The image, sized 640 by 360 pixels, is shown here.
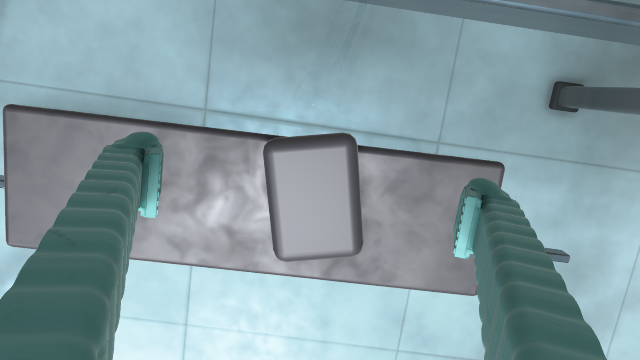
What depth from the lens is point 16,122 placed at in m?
0.390

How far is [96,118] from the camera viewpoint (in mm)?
391

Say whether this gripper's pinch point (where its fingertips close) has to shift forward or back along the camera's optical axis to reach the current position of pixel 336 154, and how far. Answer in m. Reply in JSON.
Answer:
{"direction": "forward", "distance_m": 0.072}

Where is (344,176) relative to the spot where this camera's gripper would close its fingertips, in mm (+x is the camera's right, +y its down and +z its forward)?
(26, -10, 76)

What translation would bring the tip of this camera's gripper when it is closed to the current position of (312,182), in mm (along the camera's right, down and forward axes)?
(-1, -5, 77)

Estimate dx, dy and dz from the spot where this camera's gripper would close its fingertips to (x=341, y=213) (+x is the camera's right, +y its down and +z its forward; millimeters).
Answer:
(24, 22, 83)

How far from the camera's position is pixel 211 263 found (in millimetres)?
419

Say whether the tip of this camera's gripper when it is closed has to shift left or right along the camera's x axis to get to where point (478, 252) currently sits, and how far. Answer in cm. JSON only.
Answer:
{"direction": "right", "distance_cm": 8.7}

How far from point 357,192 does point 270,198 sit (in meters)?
0.074

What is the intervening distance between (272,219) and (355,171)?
0.267 feet

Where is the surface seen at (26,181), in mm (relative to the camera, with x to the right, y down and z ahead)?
(-257, 1, 401)

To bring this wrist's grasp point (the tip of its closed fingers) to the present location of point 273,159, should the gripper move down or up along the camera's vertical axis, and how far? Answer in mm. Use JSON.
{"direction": "up", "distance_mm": 23}

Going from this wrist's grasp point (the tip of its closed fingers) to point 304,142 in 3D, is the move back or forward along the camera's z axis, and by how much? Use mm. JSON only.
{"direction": "forward", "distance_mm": 73}

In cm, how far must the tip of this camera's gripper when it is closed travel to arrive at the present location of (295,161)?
7.8

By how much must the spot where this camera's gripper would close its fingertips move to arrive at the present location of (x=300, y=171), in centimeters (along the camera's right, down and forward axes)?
(-1.1, -1.4, 7.5)

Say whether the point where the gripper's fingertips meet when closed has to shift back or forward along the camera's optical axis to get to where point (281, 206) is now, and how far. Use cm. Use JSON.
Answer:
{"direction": "forward", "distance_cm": 8.1}

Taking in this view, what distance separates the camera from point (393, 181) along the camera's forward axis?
0.405m

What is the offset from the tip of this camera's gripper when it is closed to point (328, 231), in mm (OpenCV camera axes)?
(13, 37, 86)

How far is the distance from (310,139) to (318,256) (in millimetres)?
101

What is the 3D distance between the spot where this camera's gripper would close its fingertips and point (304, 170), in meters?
0.076
